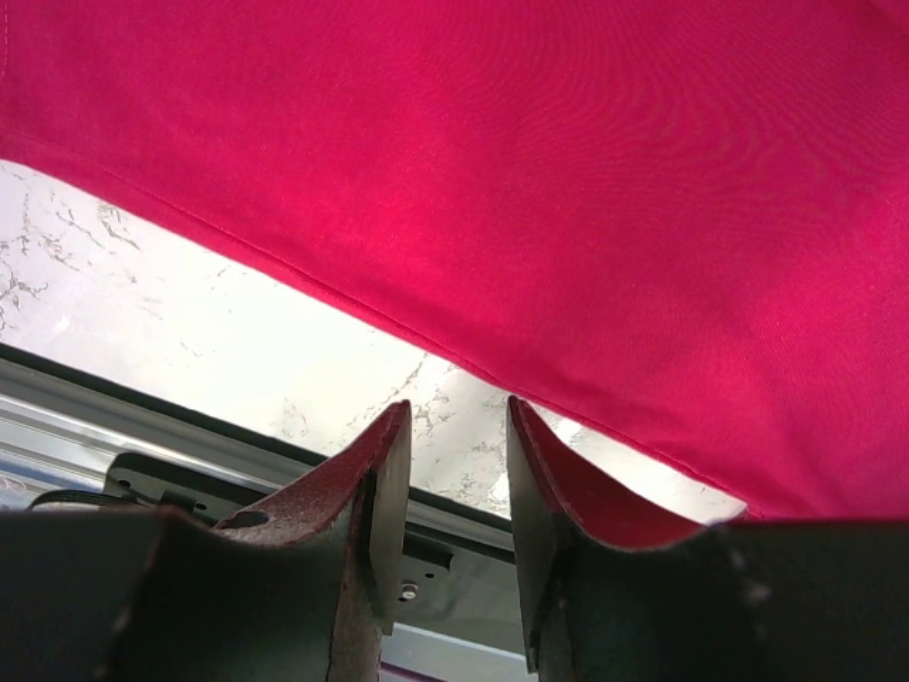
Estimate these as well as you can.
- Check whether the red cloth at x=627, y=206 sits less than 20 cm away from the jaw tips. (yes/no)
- yes
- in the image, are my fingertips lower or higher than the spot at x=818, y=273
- lower
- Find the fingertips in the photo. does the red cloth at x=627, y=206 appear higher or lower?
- higher
